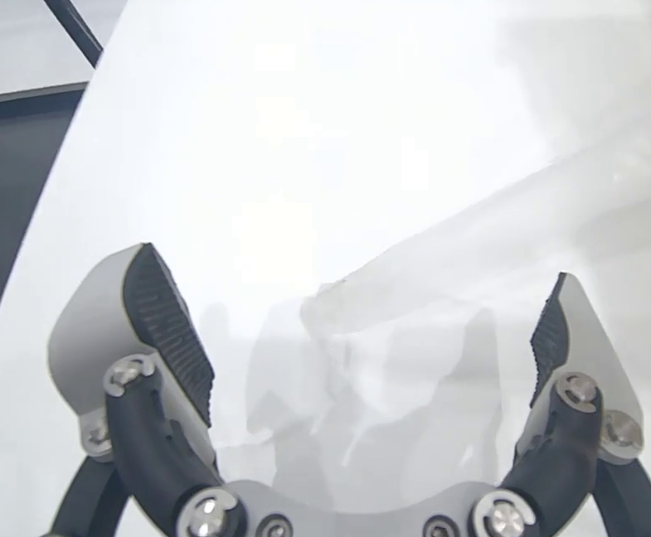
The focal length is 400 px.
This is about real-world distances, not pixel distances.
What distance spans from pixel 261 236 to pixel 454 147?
4.49 inches

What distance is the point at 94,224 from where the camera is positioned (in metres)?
0.217

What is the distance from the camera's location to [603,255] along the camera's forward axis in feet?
0.568

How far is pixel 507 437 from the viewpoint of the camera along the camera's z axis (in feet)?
0.494

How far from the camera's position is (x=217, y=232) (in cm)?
20.7

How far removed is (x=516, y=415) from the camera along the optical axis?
15.3 cm

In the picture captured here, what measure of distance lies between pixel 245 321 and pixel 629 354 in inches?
6.54

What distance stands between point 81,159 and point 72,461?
0.164 meters

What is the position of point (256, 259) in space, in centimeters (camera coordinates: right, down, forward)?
(-3.3, -0.4, 19.8)

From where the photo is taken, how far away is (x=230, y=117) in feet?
0.786

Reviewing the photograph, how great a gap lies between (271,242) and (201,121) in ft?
0.322

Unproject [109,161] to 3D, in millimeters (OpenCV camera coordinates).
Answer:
(-125, -62, 235)

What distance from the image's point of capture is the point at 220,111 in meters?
0.242

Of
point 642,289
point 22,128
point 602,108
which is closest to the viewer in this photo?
point 642,289

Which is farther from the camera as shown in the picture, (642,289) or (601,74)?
(601,74)

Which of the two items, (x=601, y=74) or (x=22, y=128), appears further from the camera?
(x=22, y=128)

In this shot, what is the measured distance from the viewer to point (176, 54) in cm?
26.8

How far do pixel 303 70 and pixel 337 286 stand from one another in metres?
0.150

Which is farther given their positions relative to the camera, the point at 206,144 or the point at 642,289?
the point at 206,144

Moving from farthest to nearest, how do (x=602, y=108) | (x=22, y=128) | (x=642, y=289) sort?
(x=22, y=128) → (x=602, y=108) → (x=642, y=289)

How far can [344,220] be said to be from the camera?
0.200 m

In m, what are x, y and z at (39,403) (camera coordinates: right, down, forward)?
(-0.127, 0.060, 0.181)

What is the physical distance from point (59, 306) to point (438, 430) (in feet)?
0.608
